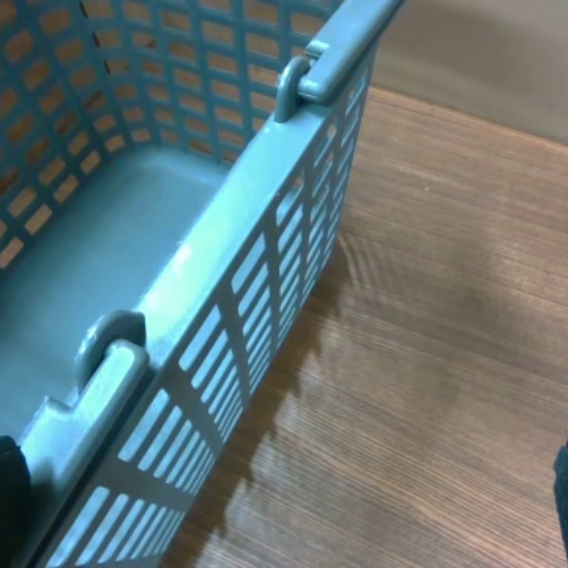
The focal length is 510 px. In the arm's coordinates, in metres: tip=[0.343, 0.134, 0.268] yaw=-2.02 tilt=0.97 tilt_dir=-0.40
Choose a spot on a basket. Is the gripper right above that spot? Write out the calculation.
Basket: pixel (57, 180)
Spot straight below the gripper: (320, 542)
Gap right in the picture: about -0.219 m
Gap up in the picture: about 0.273 m
Picture right, in the arm's axes = (cos(yaw), sin(yaw)) = (cos(-2.02), sin(-2.02)) = (-0.434, -0.901)
Picture up, in the arm's axes = (-sin(yaw), cos(yaw)) = (0.901, -0.434)
Move = gap right * picture right + gap up * picture up = -0.219 * (-0.434, -0.901) + 0.273 * (0.901, -0.434) = (0.341, 0.079) m
New position = tip + move = (0.343, 0.134) + (0.341, 0.079) = (0.684, 0.213) m
Distance to move = sqrt(0.341^2 + 0.079^2) = 0.350 m
Lined up (within 0.02 m)? 0.350 >= 0.02, so no
